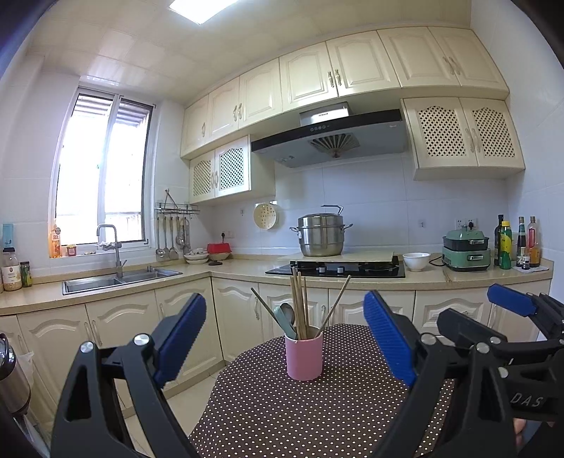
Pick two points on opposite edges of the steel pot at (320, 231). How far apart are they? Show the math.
True size ≈ 26.3 cm
Edges: (299, 247), (343, 222)
Apparent size = sqrt((343 - 299)^2 + (247 - 222)^2) = 51 px
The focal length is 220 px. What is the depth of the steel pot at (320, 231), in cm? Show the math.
Depth = focal length * true size / apparent size = 220 * 26.3 / 51 = 113.5 cm
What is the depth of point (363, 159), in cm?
121.1
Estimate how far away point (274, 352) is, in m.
0.479
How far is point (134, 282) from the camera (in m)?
0.868
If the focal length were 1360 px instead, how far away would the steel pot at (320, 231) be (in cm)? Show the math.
Depth = focal length * true size / apparent size = 1360 * 26.3 / 51 = 701.3 cm
